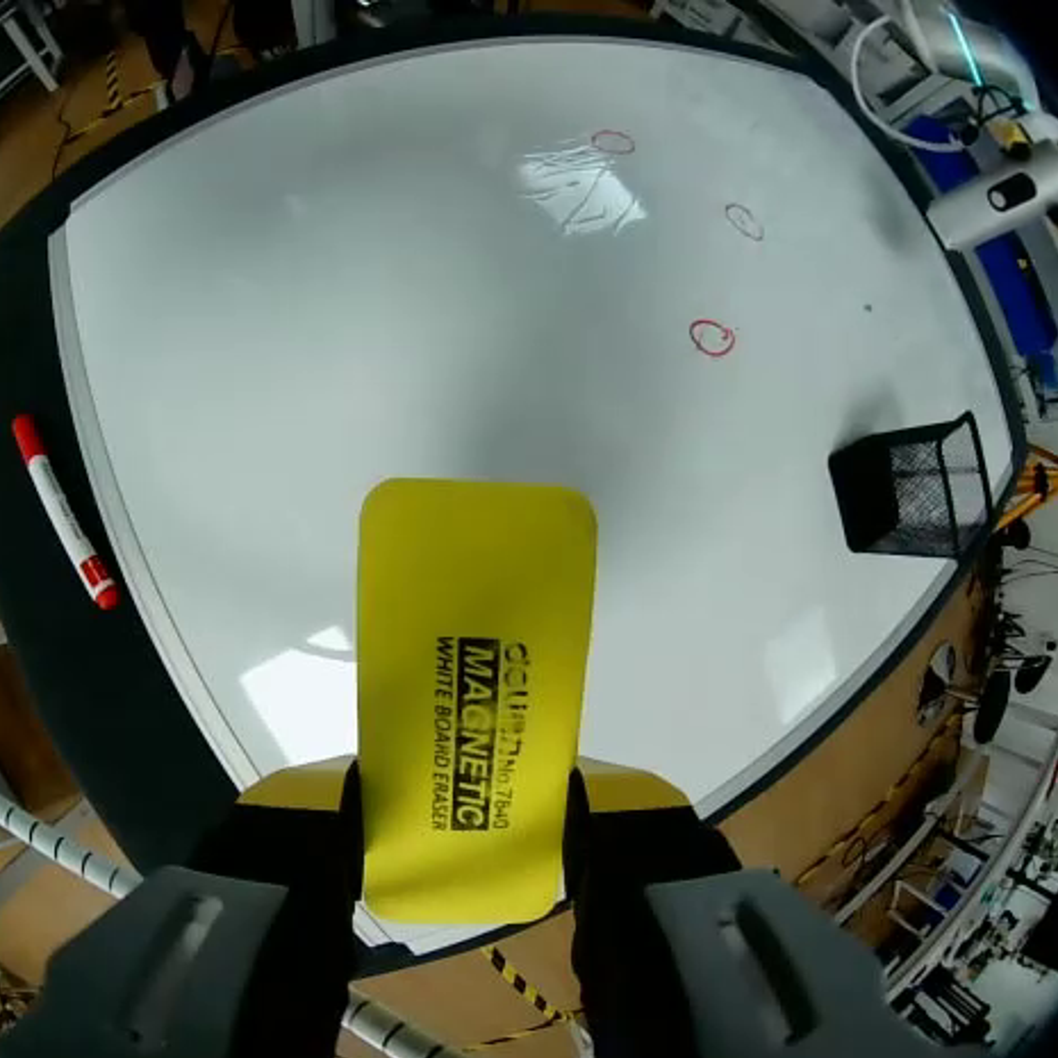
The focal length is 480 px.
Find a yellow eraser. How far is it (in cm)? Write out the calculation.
Pixel: (476, 569)
Edge pixels: (357, 698), (578, 708)
Size in pixels = sqrt((578 - 357)**2 + (708 - 698)**2) = 221 px
True size ~ 4.5 cm
Distance from the camera = focal length * true size / size in pixels = 480 * 4.5 / 221 = 9.8 cm
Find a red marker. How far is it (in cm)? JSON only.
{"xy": [80, 551], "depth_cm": 20.4}
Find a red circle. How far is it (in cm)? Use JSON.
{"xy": [704, 324], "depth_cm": 23.6}
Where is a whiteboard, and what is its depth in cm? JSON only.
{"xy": [631, 274], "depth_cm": 23.1}
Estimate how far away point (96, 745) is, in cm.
21.5
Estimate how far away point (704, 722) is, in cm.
24.7
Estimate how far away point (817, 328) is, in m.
0.246
